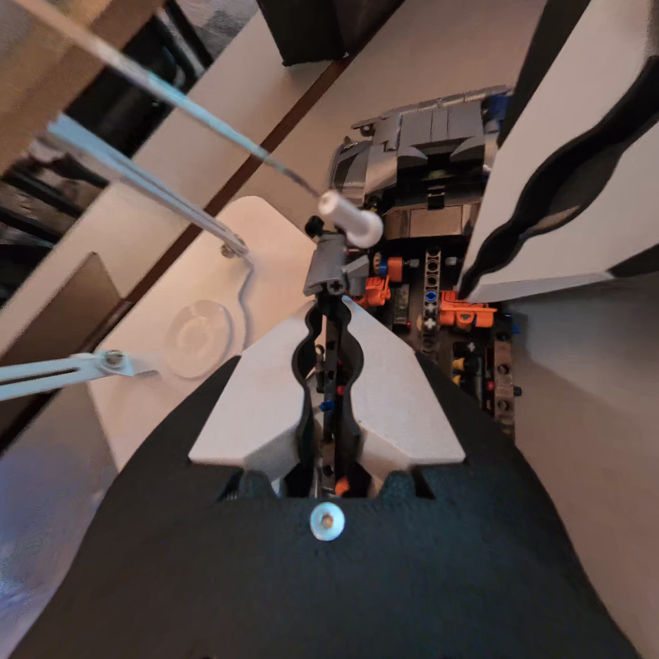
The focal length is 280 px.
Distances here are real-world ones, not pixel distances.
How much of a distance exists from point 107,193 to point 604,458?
1.610ft

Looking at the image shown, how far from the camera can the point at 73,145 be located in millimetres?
78

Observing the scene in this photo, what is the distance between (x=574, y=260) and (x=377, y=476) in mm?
89

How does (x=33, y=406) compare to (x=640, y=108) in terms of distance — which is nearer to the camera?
(x=640, y=108)

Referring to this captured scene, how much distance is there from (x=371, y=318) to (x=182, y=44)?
96.26 inches

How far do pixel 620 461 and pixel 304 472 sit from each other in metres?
0.144

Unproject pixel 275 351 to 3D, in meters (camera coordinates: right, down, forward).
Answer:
(-0.019, 0.008, 0.096)

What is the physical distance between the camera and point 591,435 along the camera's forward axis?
0.129m

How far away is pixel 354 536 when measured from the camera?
0.047m

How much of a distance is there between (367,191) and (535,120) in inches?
2.96

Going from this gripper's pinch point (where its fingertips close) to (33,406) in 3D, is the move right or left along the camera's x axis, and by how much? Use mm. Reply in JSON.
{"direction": "left", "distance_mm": 295}

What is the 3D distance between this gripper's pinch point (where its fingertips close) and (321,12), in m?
0.247

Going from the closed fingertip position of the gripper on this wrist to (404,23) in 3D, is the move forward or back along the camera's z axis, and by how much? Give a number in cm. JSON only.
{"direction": "forward", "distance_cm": 8.1}

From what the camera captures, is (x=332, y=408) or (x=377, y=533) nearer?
(x=377, y=533)

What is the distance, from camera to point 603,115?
72 millimetres

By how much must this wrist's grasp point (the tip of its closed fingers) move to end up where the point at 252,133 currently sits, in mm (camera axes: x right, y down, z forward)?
(-74, -173, 114)

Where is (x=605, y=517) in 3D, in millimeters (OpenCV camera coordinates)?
(121, 82, 121)

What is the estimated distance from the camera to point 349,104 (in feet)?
0.761

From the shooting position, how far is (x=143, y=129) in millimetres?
927

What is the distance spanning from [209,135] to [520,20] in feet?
0.908

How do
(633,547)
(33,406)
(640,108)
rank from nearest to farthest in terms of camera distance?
(640,108) → (633,547) → (33,406)

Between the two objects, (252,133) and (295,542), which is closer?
(295,542)

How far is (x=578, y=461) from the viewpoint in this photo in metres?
0.129

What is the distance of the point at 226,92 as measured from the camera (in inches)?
11.70

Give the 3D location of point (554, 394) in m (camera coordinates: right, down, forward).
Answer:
(0.112, 0.032, 0.138)

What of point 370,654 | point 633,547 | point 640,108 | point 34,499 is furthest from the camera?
point 34,499

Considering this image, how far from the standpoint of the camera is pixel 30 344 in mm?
302
